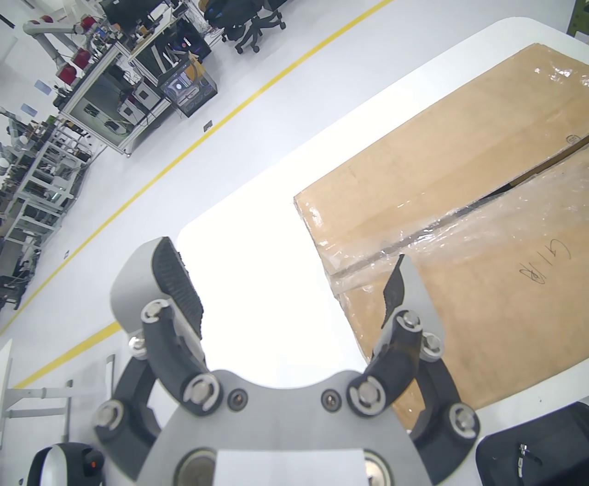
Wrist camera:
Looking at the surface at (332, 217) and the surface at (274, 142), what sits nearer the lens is the surface at (332, 217).
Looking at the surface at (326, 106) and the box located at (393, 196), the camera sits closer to the box located at (393, 196).
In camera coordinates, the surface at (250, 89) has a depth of 6.8 ft.
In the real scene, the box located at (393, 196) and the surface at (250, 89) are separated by 7.9 ft, point to point.
